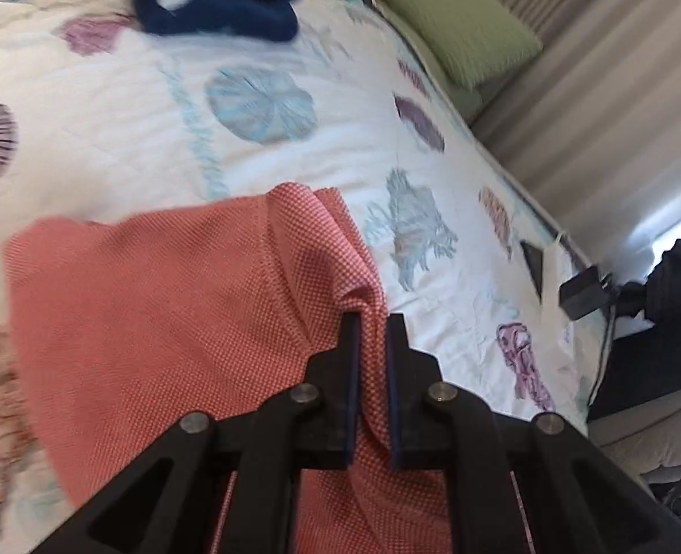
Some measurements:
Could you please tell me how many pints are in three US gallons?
There are 24 US pints in three US gallons.
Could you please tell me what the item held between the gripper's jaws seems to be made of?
Woven fabric
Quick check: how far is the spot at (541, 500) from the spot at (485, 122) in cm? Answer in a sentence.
It comes to 123.7 centimetres.
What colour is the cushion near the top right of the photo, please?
The cushion is green.
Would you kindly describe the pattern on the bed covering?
It is printed with seashells and other sea-themed shapes.
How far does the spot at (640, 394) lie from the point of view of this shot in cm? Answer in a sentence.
That's 45.9 centimetres.
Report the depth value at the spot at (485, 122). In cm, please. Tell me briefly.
Somewhere near 105.2 centimetres.
